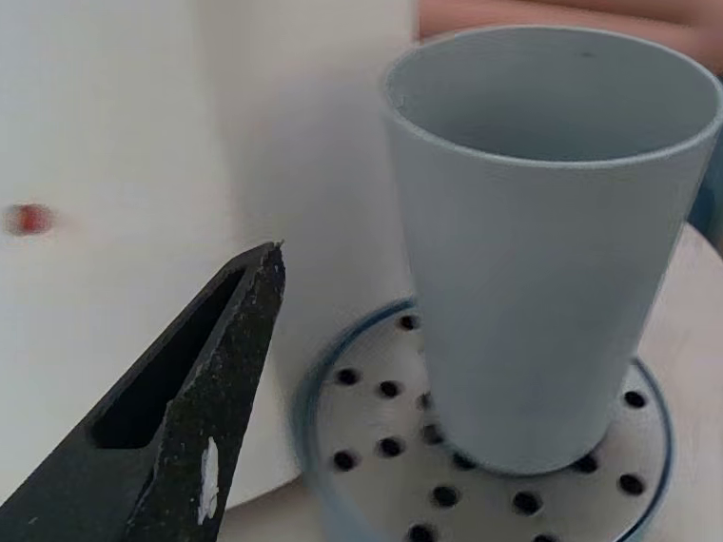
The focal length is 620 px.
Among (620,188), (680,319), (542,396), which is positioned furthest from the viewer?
(680,319)

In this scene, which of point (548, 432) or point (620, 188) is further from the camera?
point (548, 432)

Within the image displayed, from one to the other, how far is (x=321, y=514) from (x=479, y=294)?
0.133m

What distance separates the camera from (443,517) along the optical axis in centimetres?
17.7

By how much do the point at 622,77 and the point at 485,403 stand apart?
0.323 ft

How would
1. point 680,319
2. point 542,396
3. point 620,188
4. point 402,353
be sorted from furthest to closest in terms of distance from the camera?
point 680,319
point 402,353
point 542,396
point 620,188

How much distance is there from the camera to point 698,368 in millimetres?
278

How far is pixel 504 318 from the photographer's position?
0.147 m

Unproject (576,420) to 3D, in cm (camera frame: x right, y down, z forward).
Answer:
(6.3, 4.4, 17.2)

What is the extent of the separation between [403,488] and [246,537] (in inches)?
3.07

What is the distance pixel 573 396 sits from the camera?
16.4 centimetres

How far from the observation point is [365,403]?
0.215m

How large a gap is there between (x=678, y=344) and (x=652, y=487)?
13.8 centimetres

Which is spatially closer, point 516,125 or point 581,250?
point 581,250

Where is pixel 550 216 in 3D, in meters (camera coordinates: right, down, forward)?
(0.039, -0.011, 0.123)

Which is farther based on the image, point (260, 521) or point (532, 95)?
point (260, 521)

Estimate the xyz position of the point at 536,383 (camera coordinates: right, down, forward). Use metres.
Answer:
(0.047, 0.030, 0.160)

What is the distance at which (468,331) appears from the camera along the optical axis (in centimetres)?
15.8

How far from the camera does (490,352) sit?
15.8cm

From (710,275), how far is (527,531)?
0.237 meters

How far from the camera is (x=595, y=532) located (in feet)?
0.552

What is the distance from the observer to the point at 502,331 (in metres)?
0.150

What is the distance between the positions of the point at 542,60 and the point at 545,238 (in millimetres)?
65
